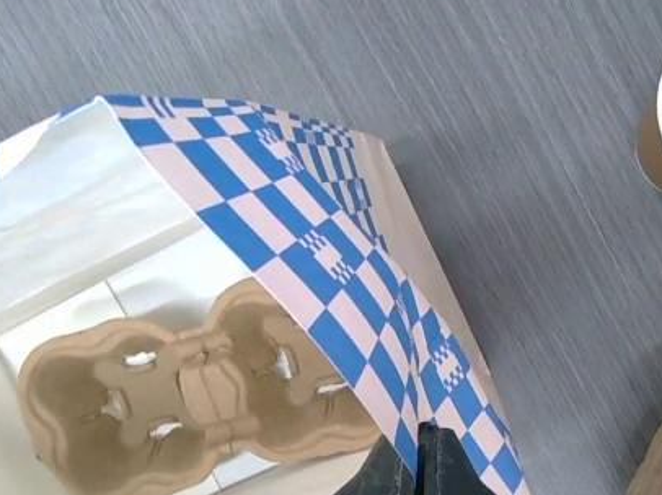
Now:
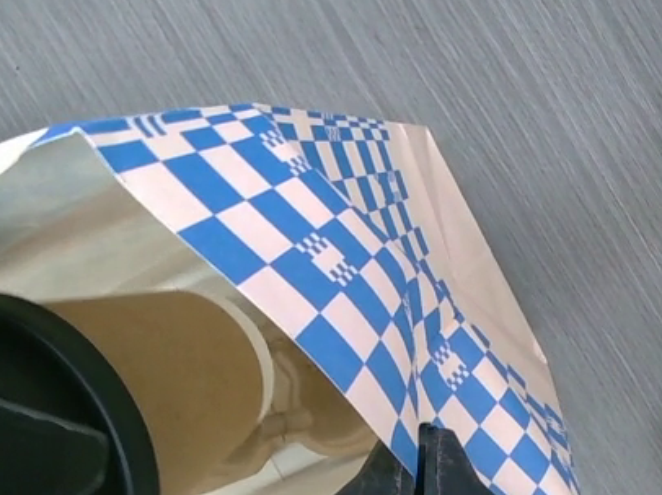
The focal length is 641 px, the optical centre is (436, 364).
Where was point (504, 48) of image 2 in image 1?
[459, 12]
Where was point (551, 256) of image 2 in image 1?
[499, 247]
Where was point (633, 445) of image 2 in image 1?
[576, 456]
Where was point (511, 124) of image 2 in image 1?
[462, 99]
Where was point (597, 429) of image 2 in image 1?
[538, 436]
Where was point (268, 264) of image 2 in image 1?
moved
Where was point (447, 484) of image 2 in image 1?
on the gripper
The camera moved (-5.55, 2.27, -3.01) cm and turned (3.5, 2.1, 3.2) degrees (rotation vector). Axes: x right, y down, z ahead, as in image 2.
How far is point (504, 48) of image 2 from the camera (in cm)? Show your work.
Same point in image 1: (459, 12)
Lens distortion: small
Without the rotation = (459, 12) rotated by (-3.5, -2.1, -3.2) degrees = (417, 61)
Disparity in x = 417 - 504 = -87 px
Pixels from centre = 417 - 436 = -19 px
Depth = (focal length * move right - pixels from centre * move ahead) / disparity = (641 * (-5.55) - (-19) * (-3.01)) / (-87) = (-3557.55 - 57.19) / (-87) = -3614.74 / (-87) = 41.5 cm
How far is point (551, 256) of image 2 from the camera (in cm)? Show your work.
Same point in image 1: (499, 247)
Lens distortion: small
Without the rotation = (499, 247) rotated by (-3.5, -2.1, -3.2) degrees = (469, 285)
Disparity in x = 469 - 551 = -82 px
Pixels from centre = 469 - 436 = 33 px
Depth = (focal length * move right - pixels from centre * move ahead) / disparity = (641 * (-5.55) - 33 * (-3.01)) / (-82) = (-3557.55 - (-99.33)) / (-82) = -3458.22 / (-82) = 42.2 cm
